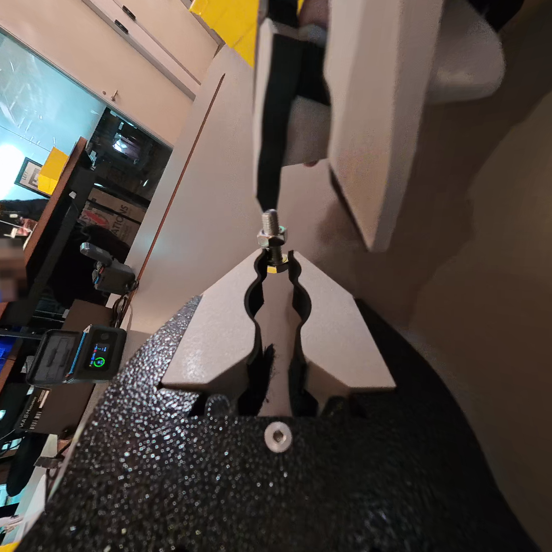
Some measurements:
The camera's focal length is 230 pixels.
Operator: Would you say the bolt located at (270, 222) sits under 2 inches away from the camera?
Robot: Nope.
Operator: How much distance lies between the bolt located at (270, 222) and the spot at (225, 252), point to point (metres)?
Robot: Around 0.124 metres.
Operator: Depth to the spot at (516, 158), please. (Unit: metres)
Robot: Around 0.099 metres.
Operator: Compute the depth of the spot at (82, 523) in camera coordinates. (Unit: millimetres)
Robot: Around 39 millimetres.
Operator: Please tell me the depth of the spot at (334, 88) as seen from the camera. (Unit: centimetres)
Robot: Around 6.1 centimetres.
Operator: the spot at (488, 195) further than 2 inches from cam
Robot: Yep.
